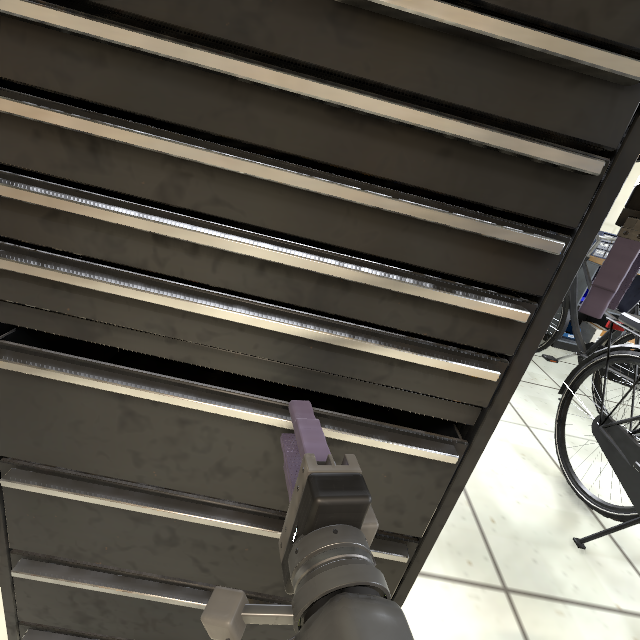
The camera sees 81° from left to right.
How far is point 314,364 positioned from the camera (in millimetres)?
419

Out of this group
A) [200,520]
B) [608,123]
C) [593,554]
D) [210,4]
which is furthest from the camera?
[593,554]

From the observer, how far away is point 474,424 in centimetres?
46.0

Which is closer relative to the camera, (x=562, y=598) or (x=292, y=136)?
(x=292, y=136)

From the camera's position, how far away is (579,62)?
11.36 inches

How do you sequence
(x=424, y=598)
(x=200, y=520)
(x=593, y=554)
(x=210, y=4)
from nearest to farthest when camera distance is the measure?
1. (x=210, y=4)
2. (x=200, y=520)
3. (x=424, y=598)
4. (x=593, y=554)

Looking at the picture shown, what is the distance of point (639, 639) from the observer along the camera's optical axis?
115.3 centimetres

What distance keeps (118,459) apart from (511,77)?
23.20 inches

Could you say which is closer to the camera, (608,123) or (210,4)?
(210,4)

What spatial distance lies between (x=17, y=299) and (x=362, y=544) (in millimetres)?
418

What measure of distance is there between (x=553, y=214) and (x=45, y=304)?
1.709ft

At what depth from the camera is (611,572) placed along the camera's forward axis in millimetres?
1359

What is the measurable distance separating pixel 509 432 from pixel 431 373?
1.958m

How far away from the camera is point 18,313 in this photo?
1.363 ft

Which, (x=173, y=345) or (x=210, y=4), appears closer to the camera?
(x=210, y=4)

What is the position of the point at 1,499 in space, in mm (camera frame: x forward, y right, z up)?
(514, -439, -247)

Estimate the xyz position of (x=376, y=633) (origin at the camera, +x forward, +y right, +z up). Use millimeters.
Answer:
(222, 34, -186)

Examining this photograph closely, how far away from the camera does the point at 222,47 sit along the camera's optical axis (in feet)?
1.074

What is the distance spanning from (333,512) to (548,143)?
35.8 centimetres

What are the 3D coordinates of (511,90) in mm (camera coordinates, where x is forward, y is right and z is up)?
(314, 161, 193)

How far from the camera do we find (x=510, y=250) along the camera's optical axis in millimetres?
365

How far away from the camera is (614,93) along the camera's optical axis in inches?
12.31

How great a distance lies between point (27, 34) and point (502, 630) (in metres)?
1.570
